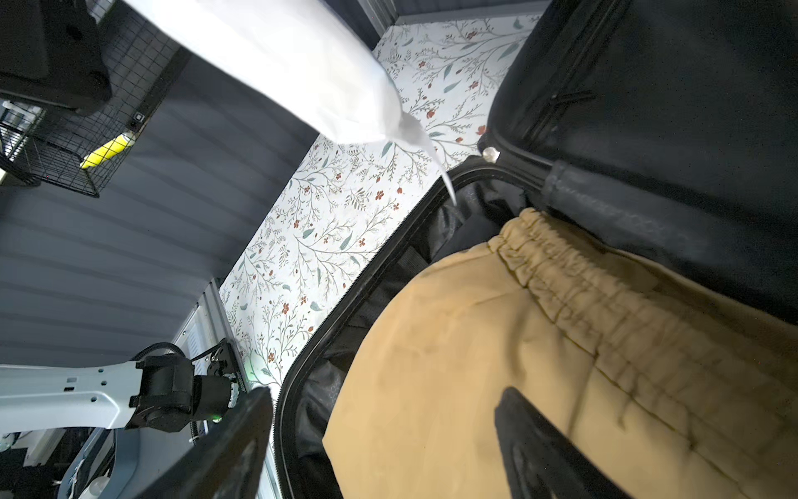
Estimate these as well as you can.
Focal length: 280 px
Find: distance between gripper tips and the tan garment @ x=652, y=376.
Approximately 0.13 meters.
